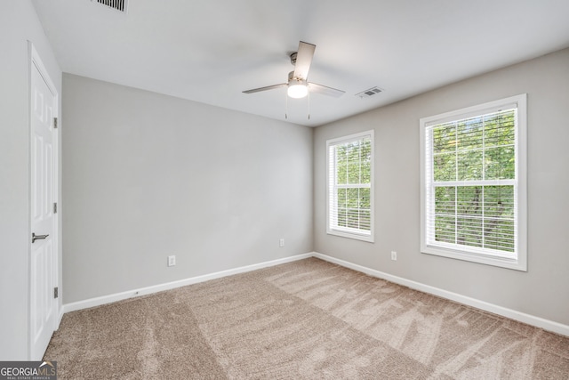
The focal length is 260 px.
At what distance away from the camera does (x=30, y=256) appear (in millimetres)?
1645

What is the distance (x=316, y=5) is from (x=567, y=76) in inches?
93.3

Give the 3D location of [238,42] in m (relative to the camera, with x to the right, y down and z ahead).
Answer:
(-0.39, -1.25, 2.17)

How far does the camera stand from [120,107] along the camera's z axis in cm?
301

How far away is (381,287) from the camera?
3.43 meters

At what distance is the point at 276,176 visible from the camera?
445 centimetres

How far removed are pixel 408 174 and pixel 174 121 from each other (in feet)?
10.6

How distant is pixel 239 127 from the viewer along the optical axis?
13.1 ft

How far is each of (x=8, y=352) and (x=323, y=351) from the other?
1961mm

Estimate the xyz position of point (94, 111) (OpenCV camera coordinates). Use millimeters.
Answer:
(-2121, -874, 2854)

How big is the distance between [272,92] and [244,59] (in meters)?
0.85

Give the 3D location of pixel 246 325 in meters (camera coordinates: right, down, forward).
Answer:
(-0.37, 1.32, 2.49)

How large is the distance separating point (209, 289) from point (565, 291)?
144 inches

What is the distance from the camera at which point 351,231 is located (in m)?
4.31

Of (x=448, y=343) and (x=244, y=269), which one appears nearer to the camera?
(x=448, y=343)

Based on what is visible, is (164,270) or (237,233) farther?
(237,233)

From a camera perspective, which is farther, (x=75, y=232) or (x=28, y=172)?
(x=75, y=232)

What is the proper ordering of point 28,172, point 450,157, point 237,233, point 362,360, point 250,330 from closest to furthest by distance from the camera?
point 28,172 < point 362,360 < point 250,330 < point 450,157 < point 237,233

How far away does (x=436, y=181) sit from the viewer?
323 centimetres

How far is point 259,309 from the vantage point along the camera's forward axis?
9.28ft

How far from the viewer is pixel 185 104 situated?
3473 millimetres

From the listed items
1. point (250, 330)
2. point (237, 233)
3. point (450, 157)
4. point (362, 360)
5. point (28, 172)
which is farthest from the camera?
point (237, 233)

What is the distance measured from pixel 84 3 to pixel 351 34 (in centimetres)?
192
